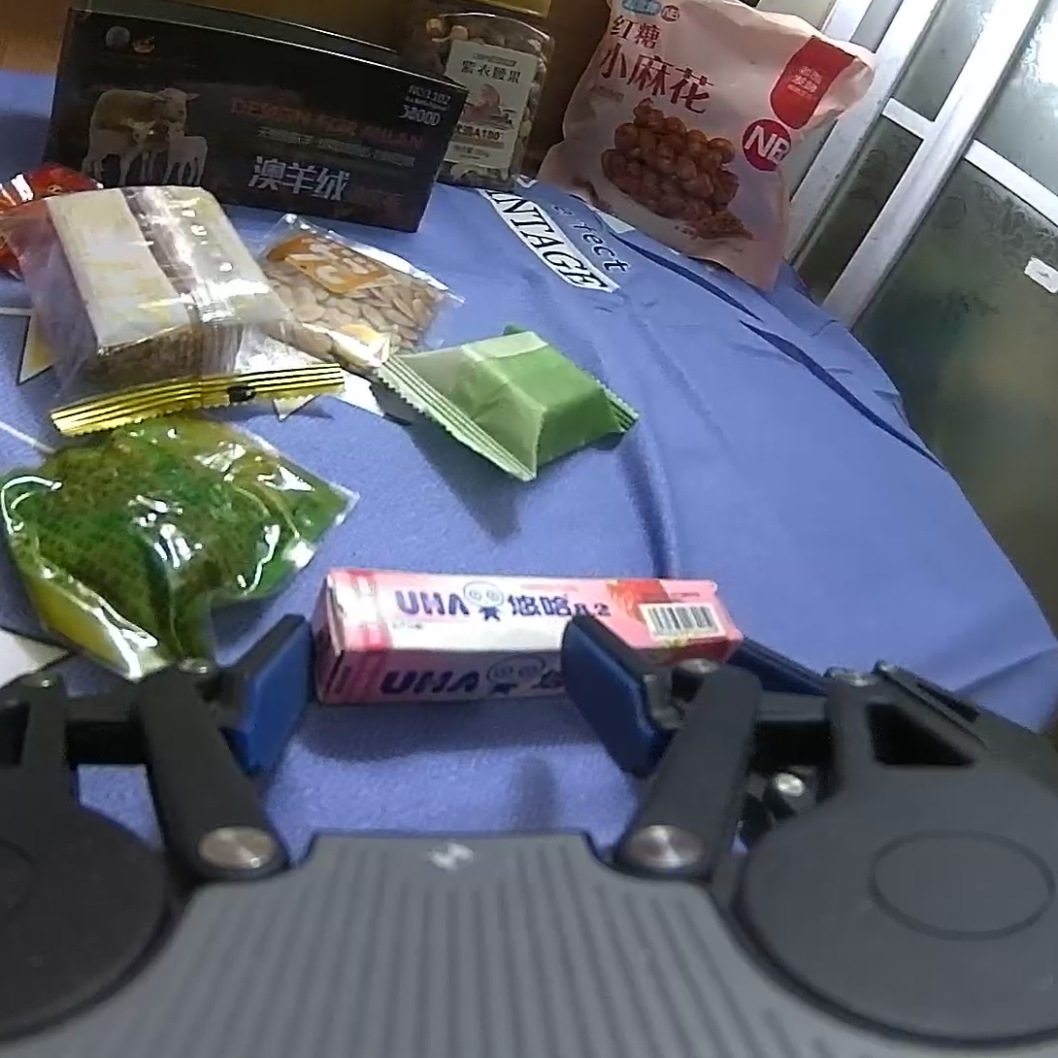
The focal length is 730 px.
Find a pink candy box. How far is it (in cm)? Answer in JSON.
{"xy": [392, 635], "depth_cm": 14.3}
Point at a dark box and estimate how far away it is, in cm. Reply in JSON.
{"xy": [268, 114], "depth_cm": 30.6}
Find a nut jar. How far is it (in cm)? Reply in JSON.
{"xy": [479, 35], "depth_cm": 42.9}
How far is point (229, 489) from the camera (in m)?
0.181
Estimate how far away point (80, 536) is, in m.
0.146
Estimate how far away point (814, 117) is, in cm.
48.2
